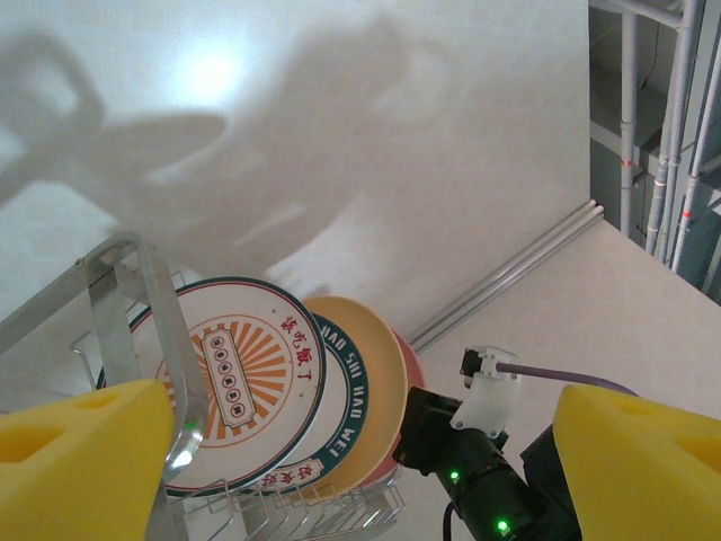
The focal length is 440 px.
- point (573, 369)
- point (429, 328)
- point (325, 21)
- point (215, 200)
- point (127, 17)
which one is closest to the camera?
point (127, 17)

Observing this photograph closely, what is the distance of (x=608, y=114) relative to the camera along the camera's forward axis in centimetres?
319.3

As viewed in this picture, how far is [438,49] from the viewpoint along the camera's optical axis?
0.495 meters

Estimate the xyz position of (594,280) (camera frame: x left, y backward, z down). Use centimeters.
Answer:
(-44.7, -83.3, 2.2)

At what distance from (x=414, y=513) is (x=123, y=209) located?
27.21 inches

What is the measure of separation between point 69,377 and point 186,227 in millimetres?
293

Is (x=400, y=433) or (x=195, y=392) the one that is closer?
(x=195, y=392)

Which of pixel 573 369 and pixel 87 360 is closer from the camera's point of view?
pixel 87 360

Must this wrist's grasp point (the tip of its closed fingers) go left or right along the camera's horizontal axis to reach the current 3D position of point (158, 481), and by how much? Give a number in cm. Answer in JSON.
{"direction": "left", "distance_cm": 4.2}

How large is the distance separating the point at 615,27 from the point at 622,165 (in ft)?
3.000

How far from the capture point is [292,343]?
0.371 meters

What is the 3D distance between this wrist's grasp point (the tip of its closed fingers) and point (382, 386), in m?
0.332

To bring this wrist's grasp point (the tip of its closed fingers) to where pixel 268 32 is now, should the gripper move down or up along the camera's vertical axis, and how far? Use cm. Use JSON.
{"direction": "up", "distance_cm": 25.3}

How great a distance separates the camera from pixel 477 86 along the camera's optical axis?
55.2cm

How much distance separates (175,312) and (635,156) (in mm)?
3573

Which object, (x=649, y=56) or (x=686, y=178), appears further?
(x=649, y=56)

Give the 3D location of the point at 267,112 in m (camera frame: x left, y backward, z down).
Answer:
(0.097, -0.465, -0.165)

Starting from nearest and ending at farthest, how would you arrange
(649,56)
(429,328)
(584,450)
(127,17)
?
(584,450), (127,17), (429,328), (649,56)

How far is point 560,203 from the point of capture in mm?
828

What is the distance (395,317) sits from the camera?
853mm

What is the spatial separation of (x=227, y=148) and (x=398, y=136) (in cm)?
21.2

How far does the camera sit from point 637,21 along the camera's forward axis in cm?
229.8

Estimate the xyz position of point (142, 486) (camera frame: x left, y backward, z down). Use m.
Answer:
(0.042, -0.085, 0.042)

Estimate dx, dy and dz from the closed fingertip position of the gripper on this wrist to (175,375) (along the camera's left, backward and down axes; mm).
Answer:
(112, -170, 35)

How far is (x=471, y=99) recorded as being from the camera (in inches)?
22.22

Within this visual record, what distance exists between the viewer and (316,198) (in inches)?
22.44

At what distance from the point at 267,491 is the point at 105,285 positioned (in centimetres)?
21.9
